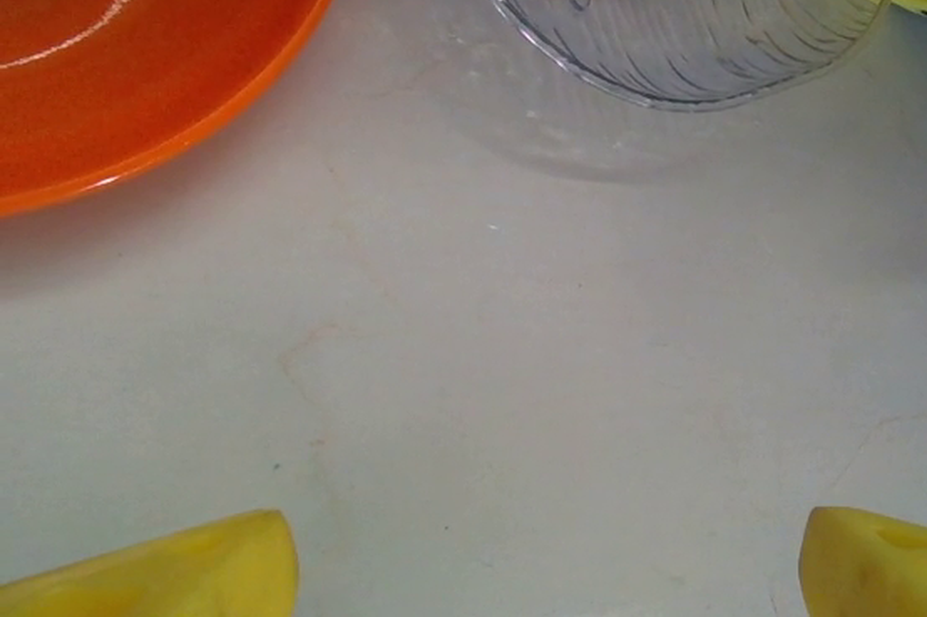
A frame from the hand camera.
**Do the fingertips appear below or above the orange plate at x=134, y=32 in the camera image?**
Below

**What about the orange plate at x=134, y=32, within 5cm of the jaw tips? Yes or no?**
No

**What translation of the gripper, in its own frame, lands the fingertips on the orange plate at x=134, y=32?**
Left: 7.1cm; up: 6.5cm; forward: 5.2cm

